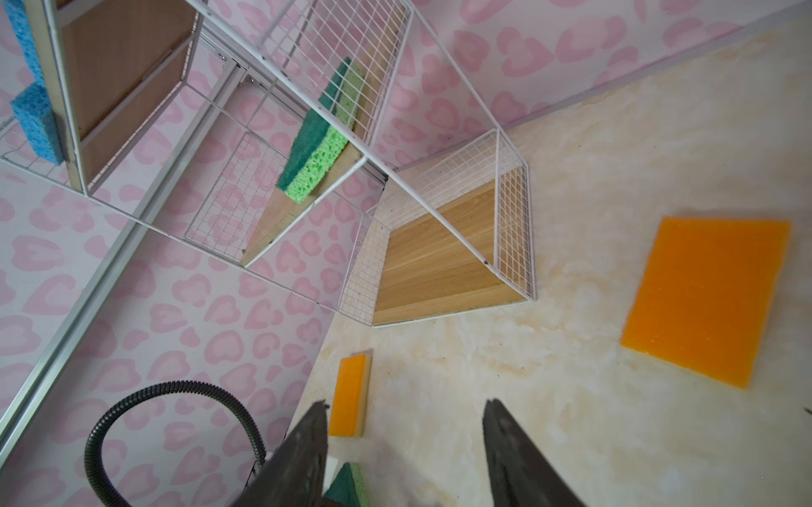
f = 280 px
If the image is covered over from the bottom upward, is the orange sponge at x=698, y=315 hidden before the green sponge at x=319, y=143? yes
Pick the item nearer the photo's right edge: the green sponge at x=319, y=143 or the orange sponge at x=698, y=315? the orange sponge
